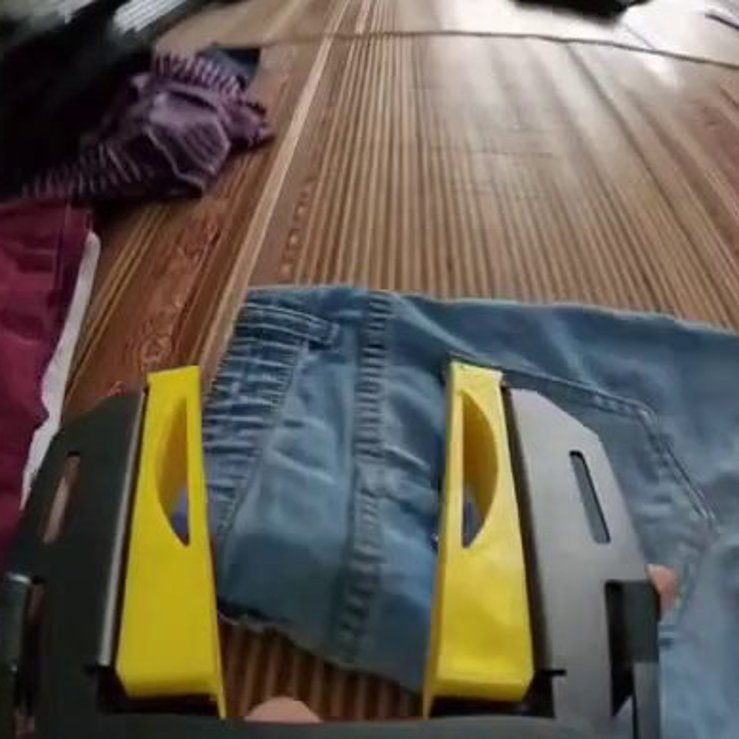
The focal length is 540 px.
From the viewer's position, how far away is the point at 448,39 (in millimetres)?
1172

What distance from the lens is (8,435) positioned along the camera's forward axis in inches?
13.49

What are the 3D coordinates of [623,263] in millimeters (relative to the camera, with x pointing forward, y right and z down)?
(610, 310, -127)

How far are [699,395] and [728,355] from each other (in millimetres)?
74

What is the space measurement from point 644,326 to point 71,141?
0.833 metres

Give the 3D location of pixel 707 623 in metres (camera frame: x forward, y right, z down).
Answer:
(0.334, 0.256, 0.187)

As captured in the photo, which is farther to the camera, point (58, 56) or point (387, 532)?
point (58, 56)

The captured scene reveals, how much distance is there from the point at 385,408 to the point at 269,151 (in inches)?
22.94

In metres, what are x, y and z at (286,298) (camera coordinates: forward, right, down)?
(0.441, -0.069, -0.060)

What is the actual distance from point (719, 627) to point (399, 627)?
25.2 cm

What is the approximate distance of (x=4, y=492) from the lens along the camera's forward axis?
0.321 m

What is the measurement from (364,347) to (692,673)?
13.87 inches

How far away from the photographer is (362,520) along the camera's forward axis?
1.036 ft

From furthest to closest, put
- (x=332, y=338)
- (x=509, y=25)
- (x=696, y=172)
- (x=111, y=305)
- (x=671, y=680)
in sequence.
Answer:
(x=509, y=25)
(x=696, y=172)
(x=111, y=305)
(x=332, y=338)
(x=671, y=680)

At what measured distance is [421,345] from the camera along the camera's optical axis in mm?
448

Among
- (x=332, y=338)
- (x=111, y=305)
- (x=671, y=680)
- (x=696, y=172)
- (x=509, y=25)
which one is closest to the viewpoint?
(x=671, y=680)

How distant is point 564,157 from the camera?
779mm

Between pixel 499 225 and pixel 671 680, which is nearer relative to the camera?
pixel 671 680

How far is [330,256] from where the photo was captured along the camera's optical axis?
2.043ft

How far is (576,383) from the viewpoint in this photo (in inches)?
18.04

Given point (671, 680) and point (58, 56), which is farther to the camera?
point (58, 56)

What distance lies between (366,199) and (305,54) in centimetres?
68.2

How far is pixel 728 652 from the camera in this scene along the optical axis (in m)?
0.318
